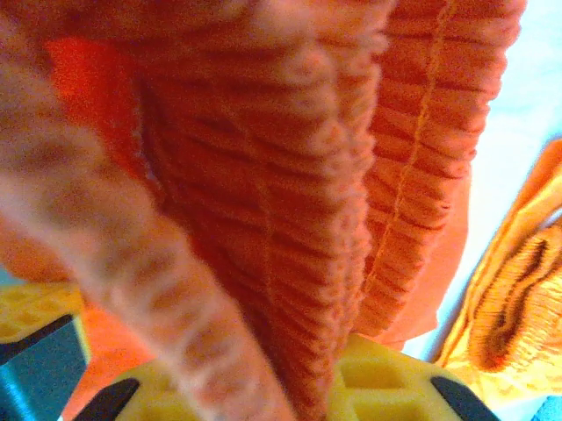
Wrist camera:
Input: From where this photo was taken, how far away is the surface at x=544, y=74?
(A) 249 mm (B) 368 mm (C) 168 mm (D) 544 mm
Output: (A) 249 mm
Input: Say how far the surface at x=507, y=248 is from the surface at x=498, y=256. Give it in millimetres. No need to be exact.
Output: 11 mm.
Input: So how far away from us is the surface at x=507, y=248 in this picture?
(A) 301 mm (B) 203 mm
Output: (A) 301 mm
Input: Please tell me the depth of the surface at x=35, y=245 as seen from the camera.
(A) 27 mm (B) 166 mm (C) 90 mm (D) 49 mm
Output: (B) 166 mm
